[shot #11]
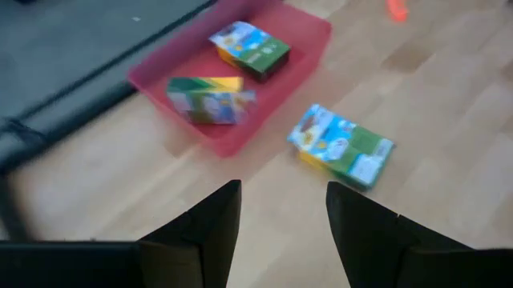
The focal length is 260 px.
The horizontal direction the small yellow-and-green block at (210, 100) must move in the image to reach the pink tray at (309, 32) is right.
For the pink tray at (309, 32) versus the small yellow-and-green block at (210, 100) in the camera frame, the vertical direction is up.
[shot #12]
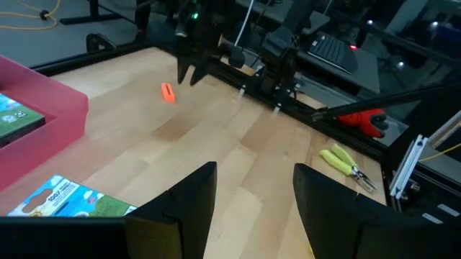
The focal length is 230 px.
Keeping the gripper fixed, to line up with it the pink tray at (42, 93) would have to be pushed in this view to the right.
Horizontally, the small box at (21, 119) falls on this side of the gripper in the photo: left
